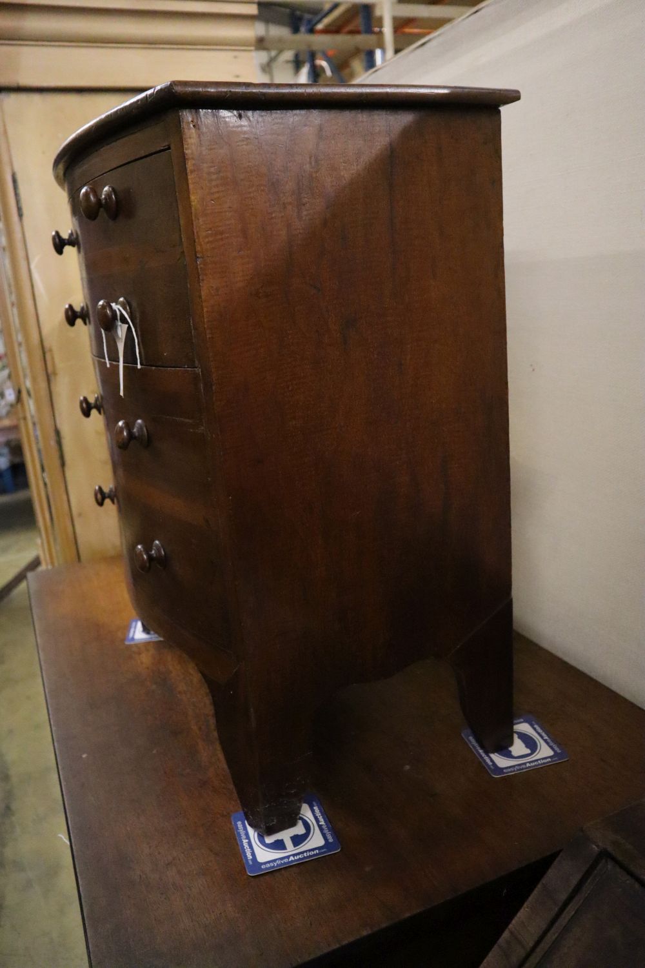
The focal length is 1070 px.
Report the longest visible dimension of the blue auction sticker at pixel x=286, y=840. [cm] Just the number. 9.1
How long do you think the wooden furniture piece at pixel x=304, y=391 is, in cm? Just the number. 66.5
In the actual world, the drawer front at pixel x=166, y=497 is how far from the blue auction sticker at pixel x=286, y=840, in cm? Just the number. 35.1
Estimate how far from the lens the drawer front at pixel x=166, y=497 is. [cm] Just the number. 102.9
